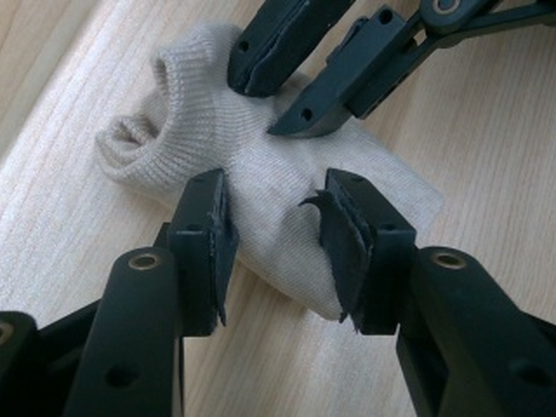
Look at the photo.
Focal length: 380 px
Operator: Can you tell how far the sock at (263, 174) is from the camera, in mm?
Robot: Close to 92 millimetres.
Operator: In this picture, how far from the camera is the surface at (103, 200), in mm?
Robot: Estimated at 117 millimetres.
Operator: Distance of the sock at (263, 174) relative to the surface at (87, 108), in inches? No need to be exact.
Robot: They're about 3 inches apart.
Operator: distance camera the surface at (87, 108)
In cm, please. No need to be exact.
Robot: Depth: 12 centimetres.
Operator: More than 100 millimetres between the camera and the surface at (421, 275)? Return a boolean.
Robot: false
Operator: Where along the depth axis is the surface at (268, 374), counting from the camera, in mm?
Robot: Roughly 116 millimetres from the viewpoint.
